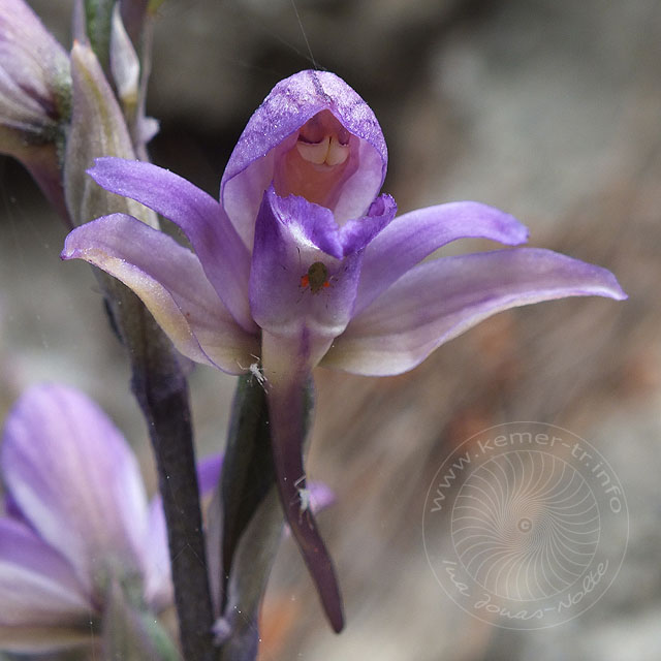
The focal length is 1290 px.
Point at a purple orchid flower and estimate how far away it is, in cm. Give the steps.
Position in the image: (314, 265)
Opposite edges: (79, 228), (620, 298)
Size in pixels = √((620 − 79)² + (298 − 228)²) = 546 px
True size ≈ 3.9 cm
Depth = focal length × true size ÷ size in pixels = 1290 × 3.9 ÷ 546 = 9.2 cm
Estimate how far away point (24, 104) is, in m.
0.106
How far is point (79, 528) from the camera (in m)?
0.131
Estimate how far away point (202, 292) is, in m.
0.092
